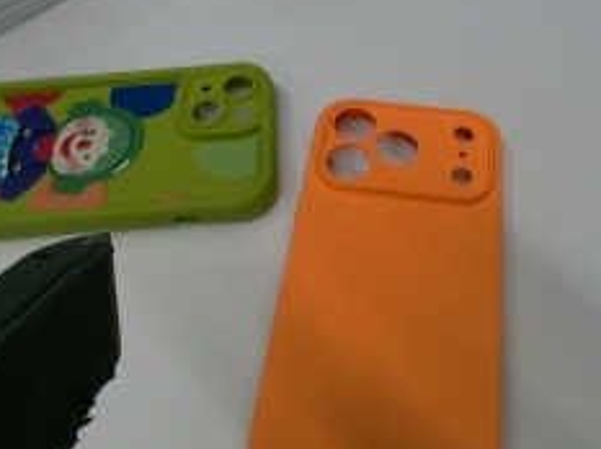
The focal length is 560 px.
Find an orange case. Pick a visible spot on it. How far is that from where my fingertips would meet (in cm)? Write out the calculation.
Where the fingertips would meet: at (369, 244), depth ~ 11.2 cm
Orange case: at (395, 310), depth ~ 18.7 cm
Forward = object depth - fingertip depth = 18.7 - 11.2 = 7.5 cm
Right of the fingertips ~ 1.5 cm
Down from the fingertips ~ 2.7 cm
Total distance = sqrt(forward**2 + right**2 + down**2) = sqrt(7.5**2 + 1.5**2 + 2.7**2) = 8.1 cm
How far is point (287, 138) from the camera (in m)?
0.241
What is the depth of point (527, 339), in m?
0.191
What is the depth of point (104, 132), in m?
0.233
